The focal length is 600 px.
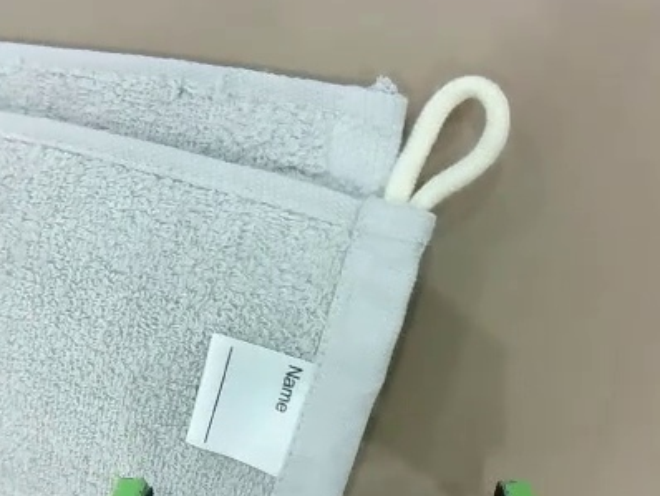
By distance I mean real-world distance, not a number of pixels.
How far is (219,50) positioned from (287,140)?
0.093 ft

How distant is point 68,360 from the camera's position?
15.5 cm

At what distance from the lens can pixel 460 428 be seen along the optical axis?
0.148 m

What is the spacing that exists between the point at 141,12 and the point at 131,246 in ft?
0.199

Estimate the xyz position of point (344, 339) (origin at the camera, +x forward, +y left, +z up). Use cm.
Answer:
(14.6, -0.3, -2.2)

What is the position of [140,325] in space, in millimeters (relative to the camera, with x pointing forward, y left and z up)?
(152, 50, -20)

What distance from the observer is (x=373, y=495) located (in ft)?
0.500

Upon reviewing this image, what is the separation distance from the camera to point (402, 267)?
14.2 cm

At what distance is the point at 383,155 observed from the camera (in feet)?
0.459

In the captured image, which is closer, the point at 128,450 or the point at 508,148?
the point at 508,148

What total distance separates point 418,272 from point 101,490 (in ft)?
0.369

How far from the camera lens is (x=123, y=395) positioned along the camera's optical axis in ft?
0.509

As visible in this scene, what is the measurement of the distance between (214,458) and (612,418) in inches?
4.28

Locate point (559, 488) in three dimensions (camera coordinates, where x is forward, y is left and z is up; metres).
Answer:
(0.147, -0.063, -0.065)

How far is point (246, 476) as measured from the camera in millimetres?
155

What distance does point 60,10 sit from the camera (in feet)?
0.468

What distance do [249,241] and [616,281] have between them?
0.092 metres

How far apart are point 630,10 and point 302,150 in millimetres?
90

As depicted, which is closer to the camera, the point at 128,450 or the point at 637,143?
the point at 637,143

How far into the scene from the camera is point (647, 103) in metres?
0.132
